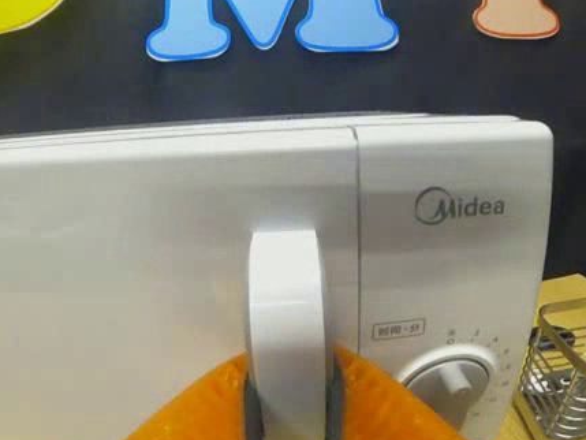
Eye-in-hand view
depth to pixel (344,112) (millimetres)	546
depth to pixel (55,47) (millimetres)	511
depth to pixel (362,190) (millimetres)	122
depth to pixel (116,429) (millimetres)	144
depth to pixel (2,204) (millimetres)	119
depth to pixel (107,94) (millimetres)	530
